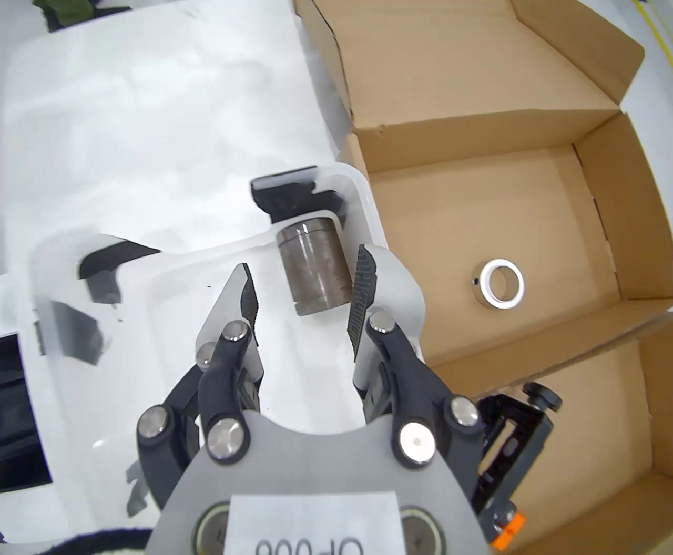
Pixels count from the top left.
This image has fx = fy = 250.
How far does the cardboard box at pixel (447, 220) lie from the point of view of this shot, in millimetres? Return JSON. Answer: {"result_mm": 256}
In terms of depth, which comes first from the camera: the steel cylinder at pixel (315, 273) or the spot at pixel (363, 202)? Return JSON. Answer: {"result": "spot at pixel (363, 202)"}
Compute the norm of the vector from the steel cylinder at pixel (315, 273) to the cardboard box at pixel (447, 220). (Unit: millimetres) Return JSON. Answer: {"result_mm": 158}
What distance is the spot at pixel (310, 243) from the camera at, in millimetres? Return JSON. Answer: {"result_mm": 189}
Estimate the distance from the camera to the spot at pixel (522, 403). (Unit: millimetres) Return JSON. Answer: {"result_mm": 200}
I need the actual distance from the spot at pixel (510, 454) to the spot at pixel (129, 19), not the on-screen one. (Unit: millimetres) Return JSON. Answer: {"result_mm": 561}
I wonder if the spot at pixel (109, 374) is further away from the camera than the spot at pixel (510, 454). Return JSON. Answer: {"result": true}
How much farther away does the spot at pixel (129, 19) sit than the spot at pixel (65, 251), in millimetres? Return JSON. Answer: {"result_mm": 35}
